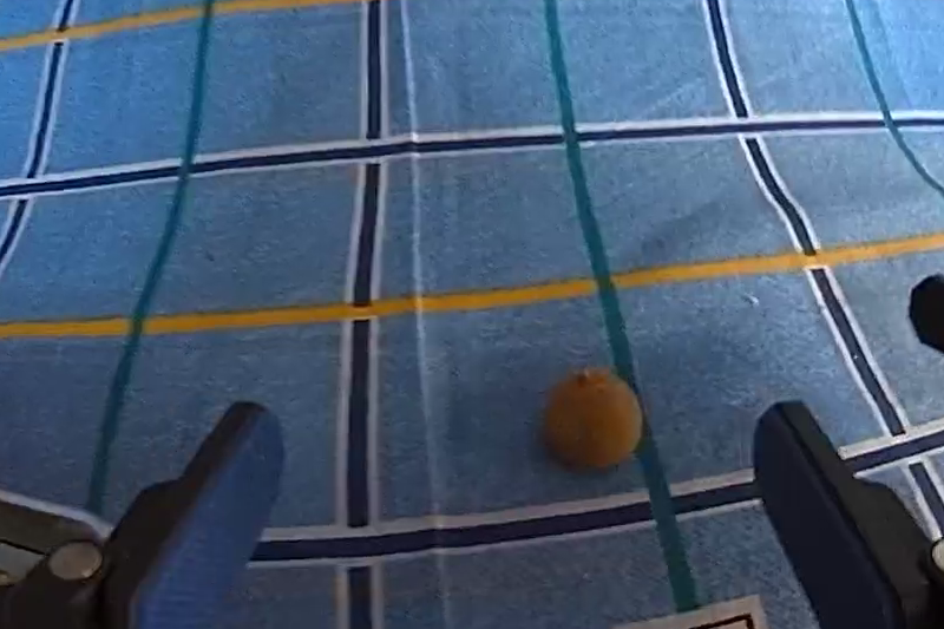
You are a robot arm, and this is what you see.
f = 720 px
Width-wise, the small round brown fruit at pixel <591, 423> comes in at 2.5 centimeters.
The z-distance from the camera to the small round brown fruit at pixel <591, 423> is 17.5 centimeters.
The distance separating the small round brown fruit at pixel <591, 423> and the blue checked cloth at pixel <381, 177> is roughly 13.4 centimeters.
